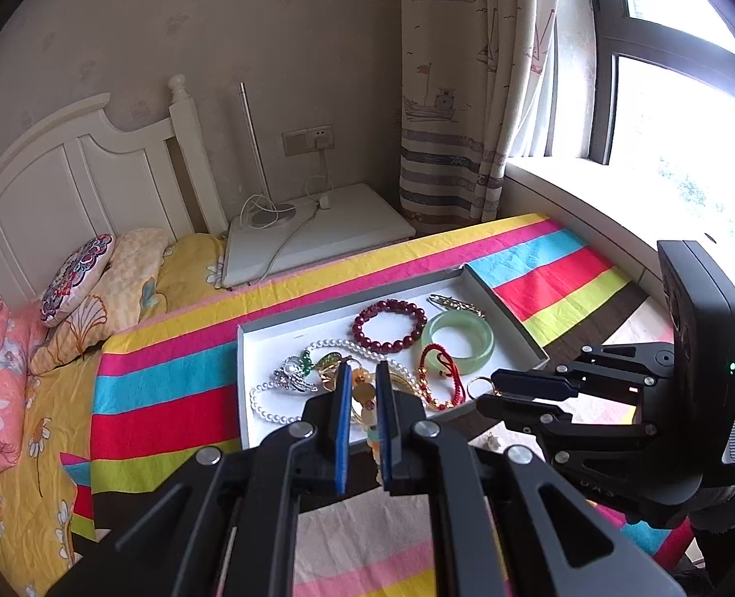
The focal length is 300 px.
the point at (175, 234) distance from viewpoint: 907 millimeters
camera-to-point at (411, 332) distance: 322 millimeters
farther one between the point at (278, 95) and the point at (114, 262): the point at (278, 95)
the point at (450, 348) observed depth: 312 millimeters
the point at (317, 351) distance to camera: 322 millimeters
depth reading for the point at (178, 457): 231 millimeters
